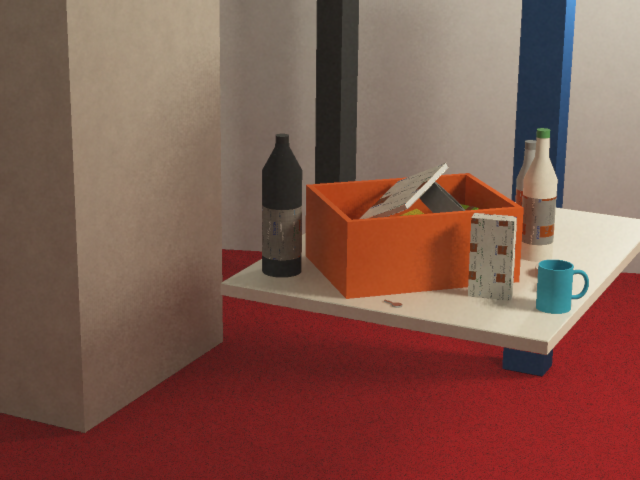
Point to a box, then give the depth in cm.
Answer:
(492, 256), 298.4 cm

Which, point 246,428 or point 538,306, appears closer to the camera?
point 538,306

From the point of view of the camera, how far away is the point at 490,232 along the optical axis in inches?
116.94

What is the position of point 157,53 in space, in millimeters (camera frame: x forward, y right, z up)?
(4179, -478, 549)

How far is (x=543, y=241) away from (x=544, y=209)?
3.00 inches

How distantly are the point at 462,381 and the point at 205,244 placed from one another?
93.6 cm

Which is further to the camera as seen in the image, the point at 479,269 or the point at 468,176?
the point at 468,176

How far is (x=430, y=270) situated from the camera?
9.978ft

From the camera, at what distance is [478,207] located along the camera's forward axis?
3.266 m

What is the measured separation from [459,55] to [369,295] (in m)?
2.552

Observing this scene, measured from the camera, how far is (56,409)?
414.6 cm

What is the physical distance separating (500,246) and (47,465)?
160.2 centimetres

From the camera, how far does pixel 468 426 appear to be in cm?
419.9

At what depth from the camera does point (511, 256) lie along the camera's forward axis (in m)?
2.974

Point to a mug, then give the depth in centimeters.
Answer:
[557, 286], 291.1 centimeters

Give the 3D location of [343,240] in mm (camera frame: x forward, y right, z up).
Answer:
(2987, 49, -1)

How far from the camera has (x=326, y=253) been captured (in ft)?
10.210

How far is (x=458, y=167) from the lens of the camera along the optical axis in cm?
552.6

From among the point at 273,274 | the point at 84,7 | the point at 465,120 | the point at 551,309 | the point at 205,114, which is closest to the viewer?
the point at 551,309
